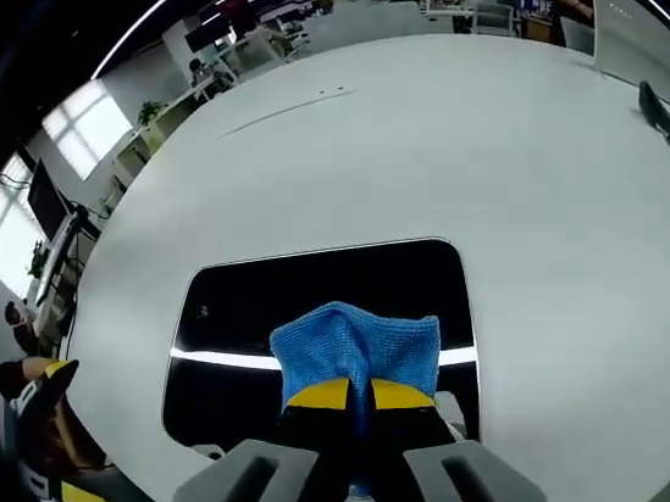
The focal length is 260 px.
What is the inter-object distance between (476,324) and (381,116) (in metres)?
0.279

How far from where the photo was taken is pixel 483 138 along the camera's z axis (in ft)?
0.724

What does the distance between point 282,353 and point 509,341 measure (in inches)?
5.09

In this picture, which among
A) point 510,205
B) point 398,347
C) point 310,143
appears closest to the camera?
point 398,347

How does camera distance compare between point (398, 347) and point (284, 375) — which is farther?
point (284, 375)

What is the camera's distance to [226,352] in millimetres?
165

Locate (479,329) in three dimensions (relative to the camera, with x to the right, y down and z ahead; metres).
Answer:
(0.082, 0.044, 0.125)

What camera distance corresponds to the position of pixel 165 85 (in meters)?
3.323

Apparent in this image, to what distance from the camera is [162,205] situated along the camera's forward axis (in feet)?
1.237

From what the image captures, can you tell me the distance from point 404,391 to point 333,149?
258mm

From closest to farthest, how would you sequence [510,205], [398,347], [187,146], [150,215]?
[398,347] → [510,205] → [150,215] → [187,146]

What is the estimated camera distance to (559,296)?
11.5 cm

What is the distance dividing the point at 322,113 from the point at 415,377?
37.3cm

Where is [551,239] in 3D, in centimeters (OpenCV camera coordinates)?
(15.7, -1.1, 13.8)

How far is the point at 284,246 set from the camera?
0.687ft

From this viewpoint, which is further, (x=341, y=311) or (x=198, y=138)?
(x=198, y=138)

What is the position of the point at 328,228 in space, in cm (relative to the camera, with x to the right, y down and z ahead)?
(-0.5, -1.8, 20.6)

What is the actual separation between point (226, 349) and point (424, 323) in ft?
0.461

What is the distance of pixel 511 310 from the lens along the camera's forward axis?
0.409ft

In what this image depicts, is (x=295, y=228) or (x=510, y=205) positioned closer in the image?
(x=510, y=205)

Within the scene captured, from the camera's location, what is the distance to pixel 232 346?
0.166 meters

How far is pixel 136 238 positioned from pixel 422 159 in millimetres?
458

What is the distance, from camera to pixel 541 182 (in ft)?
0.552
